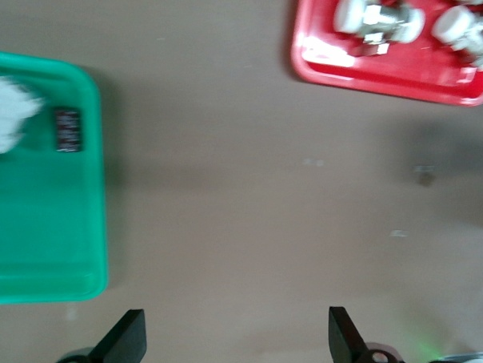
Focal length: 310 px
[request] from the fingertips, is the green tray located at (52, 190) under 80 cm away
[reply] Yep
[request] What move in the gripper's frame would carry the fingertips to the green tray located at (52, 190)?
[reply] 26.9 cm to the left, 4.7 cm up, 25.6 cm forward
